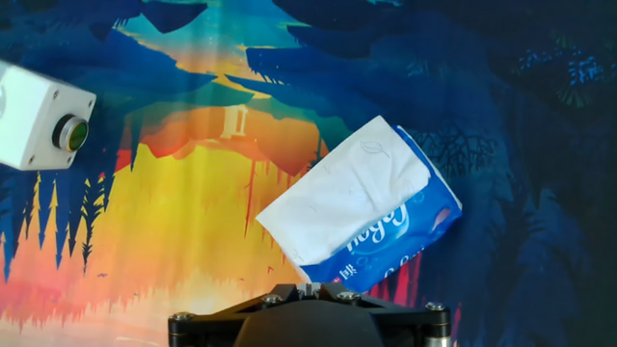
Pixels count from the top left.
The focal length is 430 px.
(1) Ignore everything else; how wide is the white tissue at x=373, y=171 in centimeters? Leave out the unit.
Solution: 6.6
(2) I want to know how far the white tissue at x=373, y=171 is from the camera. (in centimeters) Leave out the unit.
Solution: 35.6
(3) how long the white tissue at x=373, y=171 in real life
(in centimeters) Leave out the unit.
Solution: 13.1
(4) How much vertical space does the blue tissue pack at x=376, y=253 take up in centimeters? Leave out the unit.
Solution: 5.0
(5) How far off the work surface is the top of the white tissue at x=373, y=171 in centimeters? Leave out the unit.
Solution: 5.5
